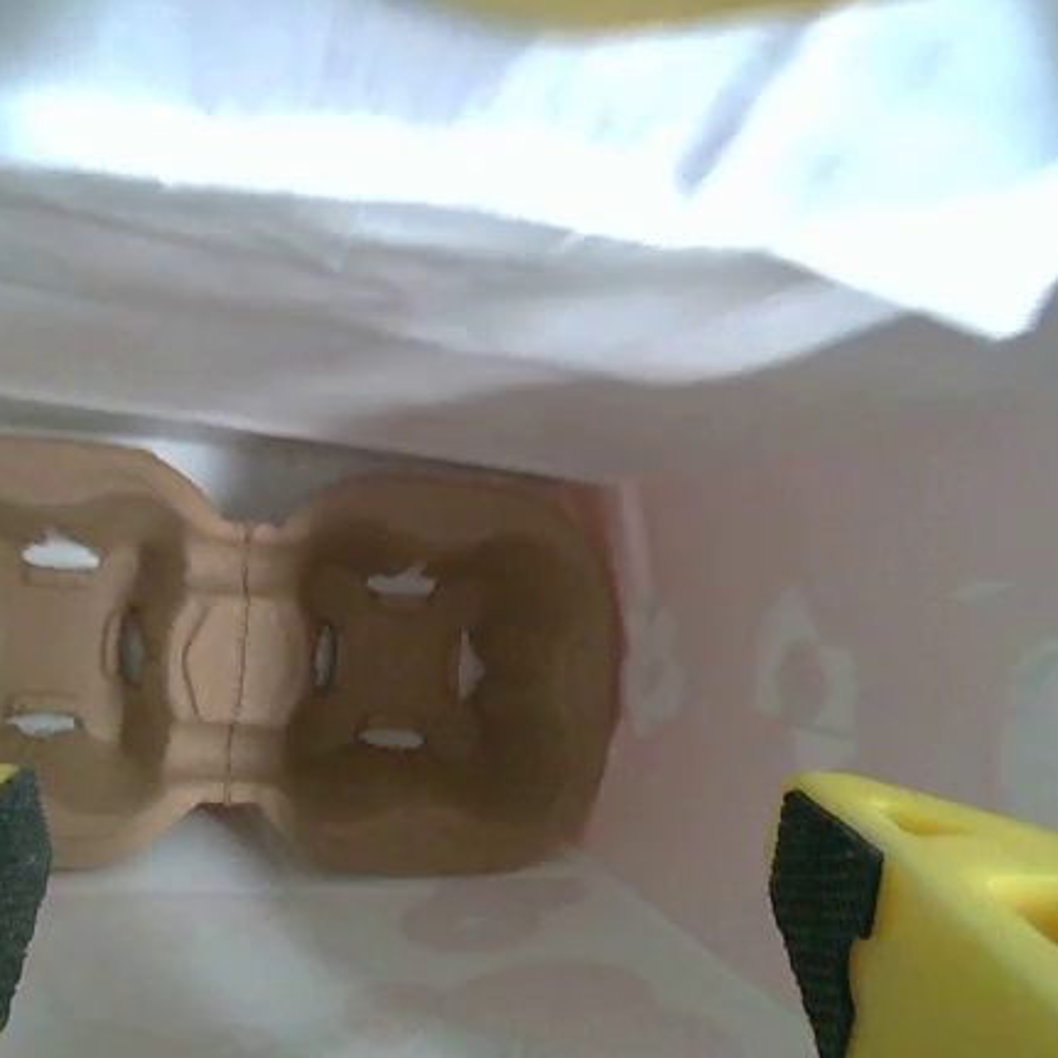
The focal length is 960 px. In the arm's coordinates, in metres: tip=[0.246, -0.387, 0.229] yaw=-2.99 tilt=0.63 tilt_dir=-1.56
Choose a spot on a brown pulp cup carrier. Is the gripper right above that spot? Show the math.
Brown pulp cup carrier: pixel (47, 605)
Going straight down, the gripper lands at: (338, 679)
Gap right in the image ≈ -0.079 m
Gap up in the image ≈ 0.021 m
Image right, in the arm's axes = (cos(yaw), sin(yaw)) = (cos(-2.99), sin(-2.99)) = (-0.989, -0.151)
Image up, in the arm's axes = (-sin(yaw), cos(yaw)) = (0.151, -0.989)
Move = gap right × image right + gap up × image up = -0.079 × (-0.989, -0.151) + 0.021 × (0.151, -0.989) = (0.081, -0.009) m
Target = tip + move = (0.246, -0.387) + (0.081, -0.009) = (0.327, -0.396) m
Length of the move = √(0.081² + (-0.009)²) = 0.081 m
Lined up (within 0.02 m)? 0.081 ≥ 0.02, so no
